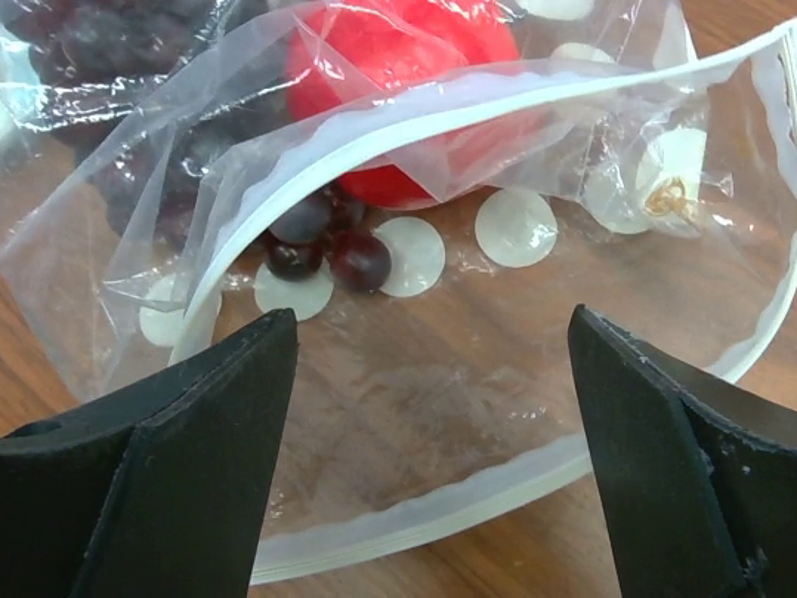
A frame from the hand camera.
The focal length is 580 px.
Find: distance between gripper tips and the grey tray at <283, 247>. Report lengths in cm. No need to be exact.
No grey tray visible
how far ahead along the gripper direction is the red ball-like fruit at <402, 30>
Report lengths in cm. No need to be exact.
6 cm
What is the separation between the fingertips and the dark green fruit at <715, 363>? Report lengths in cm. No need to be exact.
No dark green fruit visible
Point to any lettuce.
Not in view
